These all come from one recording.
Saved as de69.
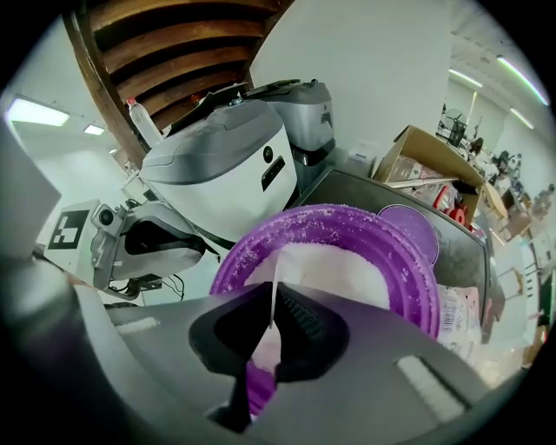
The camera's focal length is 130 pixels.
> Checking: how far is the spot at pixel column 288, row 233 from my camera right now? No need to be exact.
From the lens, the spot at pixel column 288, row 233 is about 132 millimeters away.
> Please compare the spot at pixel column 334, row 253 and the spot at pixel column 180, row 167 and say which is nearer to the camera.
Between the spot at pixel column 334, row 253 and the spot at pixel column 180, row 167, the one that comes first in depth is the spot at pixel column 334, row 253.
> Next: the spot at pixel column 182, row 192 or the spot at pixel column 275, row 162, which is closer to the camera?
Comparing how far the spot at pixel column 182, row 192 and the spot at pixel column 275, row 162 are from the camera, the nearer is the spot at pixel column 182, row 192.
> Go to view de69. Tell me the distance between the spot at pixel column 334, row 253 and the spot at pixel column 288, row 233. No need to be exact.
distance from the spot at pixel column 334, row 253 to the spot at pixel column 288, row 233 is roughly 63 millimeters
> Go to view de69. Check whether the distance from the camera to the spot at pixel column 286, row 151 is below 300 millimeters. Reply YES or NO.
NO
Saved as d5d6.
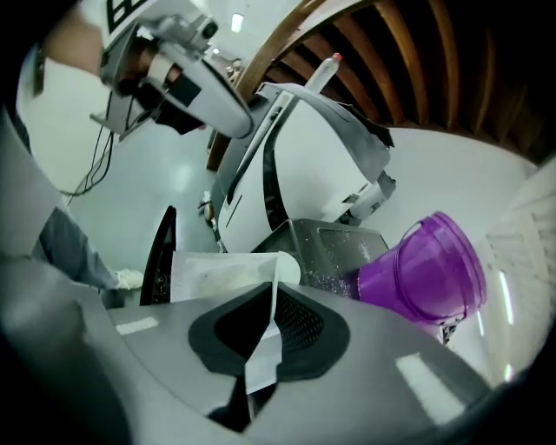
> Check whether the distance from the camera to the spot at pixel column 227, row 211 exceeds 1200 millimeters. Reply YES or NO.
NO
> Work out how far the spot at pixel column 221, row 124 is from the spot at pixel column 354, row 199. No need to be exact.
Measured in 3D, the distance from the spot at pixel column 221, row 124 to the spot at pixel column 354, row 199 is 568 millimeters.
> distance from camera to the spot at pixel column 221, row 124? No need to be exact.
The distance between the lens and the spot at pixel column 221, row 124 is 91 millimeters.
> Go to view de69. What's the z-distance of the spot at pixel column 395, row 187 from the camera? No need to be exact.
The depth of the spot at pixel column 395, row 187 is 390 millimeters.
